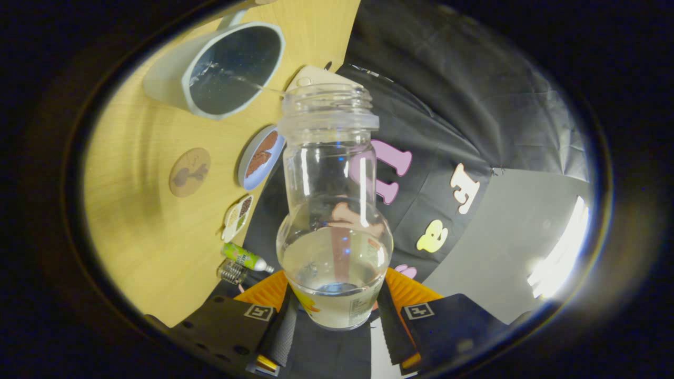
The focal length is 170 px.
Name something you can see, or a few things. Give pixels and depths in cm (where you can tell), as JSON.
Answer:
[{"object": "bottle", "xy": [334, 211], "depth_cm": 7.6}, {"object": "cup", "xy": [220, 66]}, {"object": "coaster", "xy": [190, 172]}]

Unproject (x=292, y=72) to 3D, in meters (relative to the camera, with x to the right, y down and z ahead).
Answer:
(-0.118, -0.337, 0.295)

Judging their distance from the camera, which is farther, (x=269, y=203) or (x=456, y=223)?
(x=456, y=223)

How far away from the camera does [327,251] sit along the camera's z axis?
7.6 cm

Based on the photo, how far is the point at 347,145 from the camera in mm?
67

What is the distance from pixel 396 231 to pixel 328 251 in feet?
3.089

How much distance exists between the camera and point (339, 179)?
72 mm

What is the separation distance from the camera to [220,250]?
0.476 meters

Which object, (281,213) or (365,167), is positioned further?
(281,213)

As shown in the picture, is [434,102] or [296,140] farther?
[434,102]

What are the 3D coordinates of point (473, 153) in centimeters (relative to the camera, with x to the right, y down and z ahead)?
(95.4, -35.5, 94.4)

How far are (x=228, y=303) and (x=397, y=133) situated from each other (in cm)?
98.0

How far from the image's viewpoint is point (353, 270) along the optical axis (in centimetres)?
7.6

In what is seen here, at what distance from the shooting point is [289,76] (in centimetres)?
30.0

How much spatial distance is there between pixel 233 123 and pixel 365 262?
344mm

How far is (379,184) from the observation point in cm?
86.8

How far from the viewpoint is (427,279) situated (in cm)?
108.6

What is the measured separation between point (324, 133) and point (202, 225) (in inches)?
17.72
